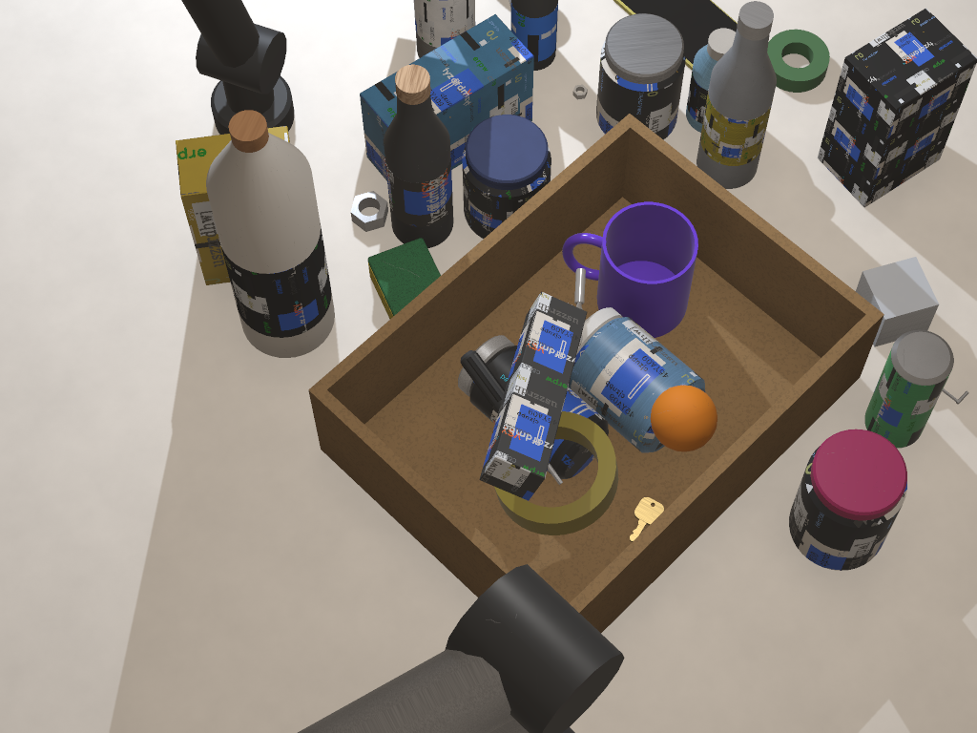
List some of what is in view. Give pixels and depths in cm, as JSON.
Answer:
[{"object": "jar", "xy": [502, 170], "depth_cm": 166.0}, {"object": "bottle", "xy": [271, 239], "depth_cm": 151.0}]

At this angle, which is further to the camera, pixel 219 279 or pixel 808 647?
pixel 219 279

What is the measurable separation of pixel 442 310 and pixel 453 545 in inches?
8.64

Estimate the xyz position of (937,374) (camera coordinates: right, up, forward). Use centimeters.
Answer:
(37.7, -0.7, 153.4)

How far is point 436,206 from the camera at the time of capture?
1.691 meters

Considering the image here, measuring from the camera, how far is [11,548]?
1.610 m

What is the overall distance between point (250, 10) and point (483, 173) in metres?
0.380

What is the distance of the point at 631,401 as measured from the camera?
62.49 inches

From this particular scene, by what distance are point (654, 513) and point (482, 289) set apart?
0.255 meters

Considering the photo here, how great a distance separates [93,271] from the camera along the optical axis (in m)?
1.740

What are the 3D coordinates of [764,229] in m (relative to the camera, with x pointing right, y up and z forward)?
(0.245, 0.121, 1.617)

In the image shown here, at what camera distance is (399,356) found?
1.616 m

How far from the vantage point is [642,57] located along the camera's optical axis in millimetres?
1705

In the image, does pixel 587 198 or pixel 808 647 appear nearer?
pixel 808 647

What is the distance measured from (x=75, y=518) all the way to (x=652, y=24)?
70.2 centimetres

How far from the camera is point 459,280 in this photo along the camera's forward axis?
1.604 metres

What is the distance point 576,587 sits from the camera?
1587 mm

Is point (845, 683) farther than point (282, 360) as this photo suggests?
No
